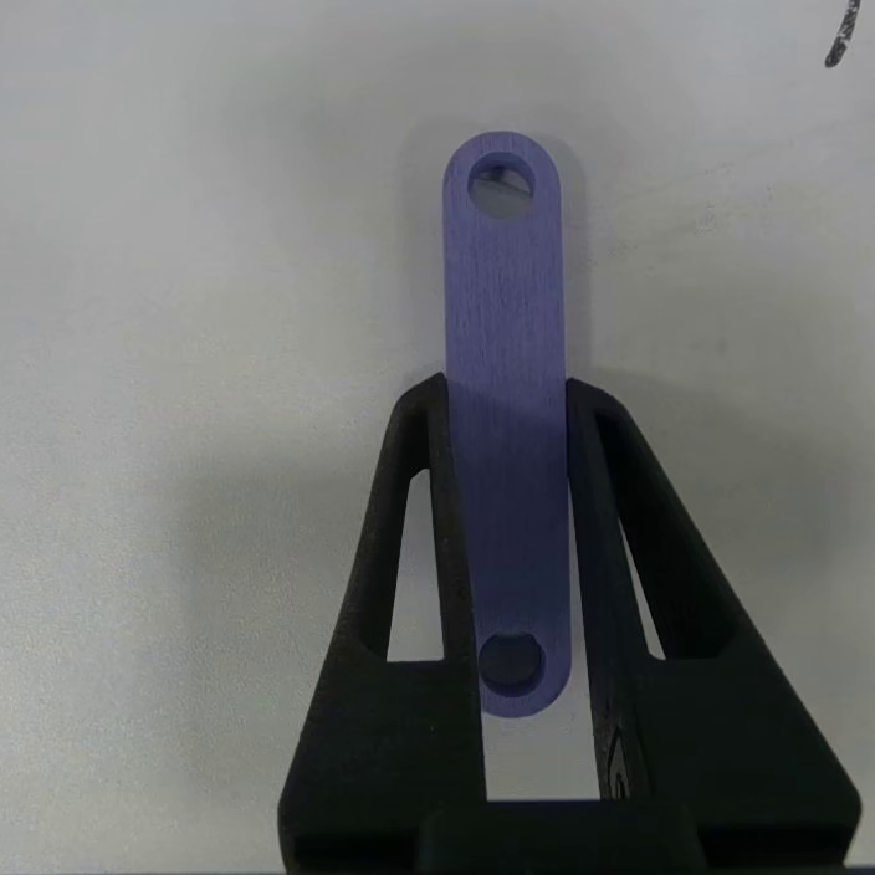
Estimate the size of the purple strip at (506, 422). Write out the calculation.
True size ≈ 8.4 cm
Edge pixels: (500, 132), (513, 716)
Size in the image = √((513 − 500)² + (716 − 132)²) = 584 px
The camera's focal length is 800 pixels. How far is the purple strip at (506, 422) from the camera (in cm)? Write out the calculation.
Distance = focal length × true size / size in the image = 800 × 8.4 / 584 = 11.5 cm
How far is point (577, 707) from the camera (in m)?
0.119
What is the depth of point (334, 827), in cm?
6.5
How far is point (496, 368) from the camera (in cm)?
11.4
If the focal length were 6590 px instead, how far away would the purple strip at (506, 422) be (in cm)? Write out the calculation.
Distance = focal length × true size / size in the image = 6590 × 8.4 / 584 = 94.8 cm
